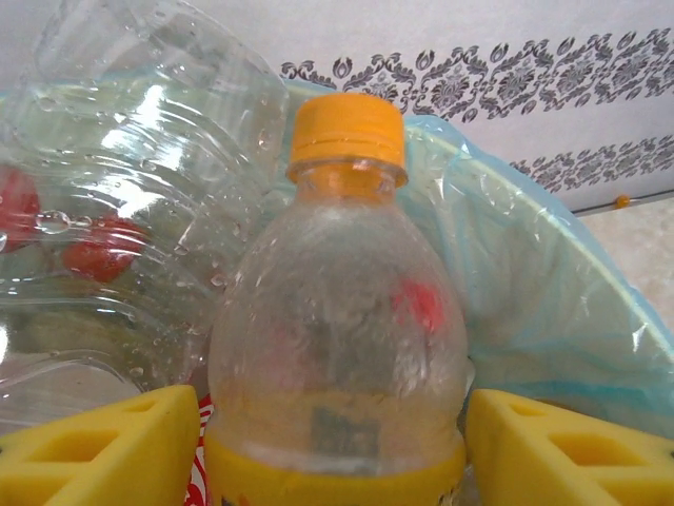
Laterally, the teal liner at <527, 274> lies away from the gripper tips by 2.5 inches to the right.
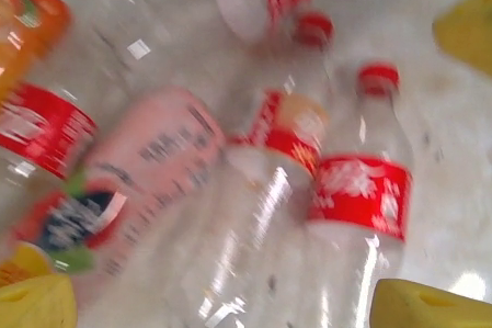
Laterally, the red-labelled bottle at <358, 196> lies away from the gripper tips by 3.2 inches to the right.
